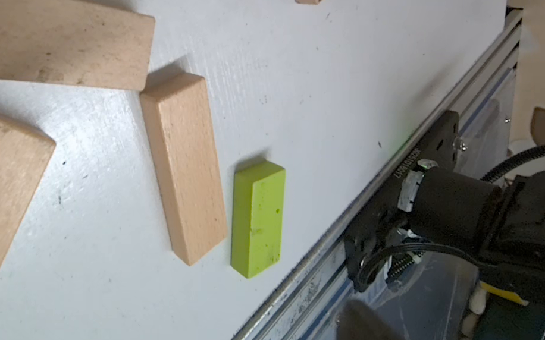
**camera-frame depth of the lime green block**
24 cm

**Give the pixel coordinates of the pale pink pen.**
I can't spot any pale pink pen.

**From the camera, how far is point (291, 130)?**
27 cm

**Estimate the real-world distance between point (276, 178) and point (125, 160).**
10 cm

